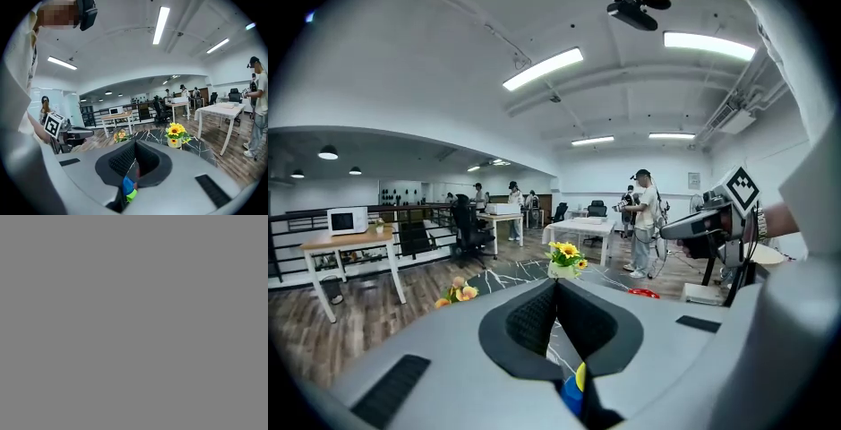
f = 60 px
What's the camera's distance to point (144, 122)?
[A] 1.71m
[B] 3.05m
[B] 3.05m
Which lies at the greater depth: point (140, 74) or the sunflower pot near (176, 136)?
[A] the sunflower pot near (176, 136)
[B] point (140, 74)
[B] point (140, 74)
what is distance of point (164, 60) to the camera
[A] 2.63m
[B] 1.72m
[A] 2.63m
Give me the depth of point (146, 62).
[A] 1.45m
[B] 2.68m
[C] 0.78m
[B] 2.68m
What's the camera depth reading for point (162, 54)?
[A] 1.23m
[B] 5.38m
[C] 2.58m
[C] 2.58m
